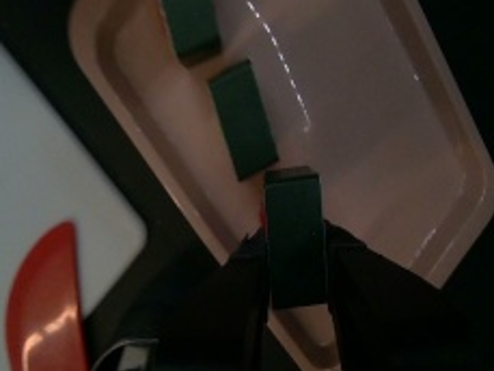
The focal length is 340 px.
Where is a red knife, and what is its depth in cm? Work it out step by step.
Location: (46, 352)
Edges: (9, 359), (84, 350)
Apparent span = √((84 − 9)² + (359 − 350)²) = 76 px
Actual span ≈ 3.8 cm
Distance from the camera = focal length × actual span / apparent span = 340 × 3.8 / 76 = 17.0 cm
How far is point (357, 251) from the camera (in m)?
0.112
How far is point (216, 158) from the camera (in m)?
0.182
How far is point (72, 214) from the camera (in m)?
0.174
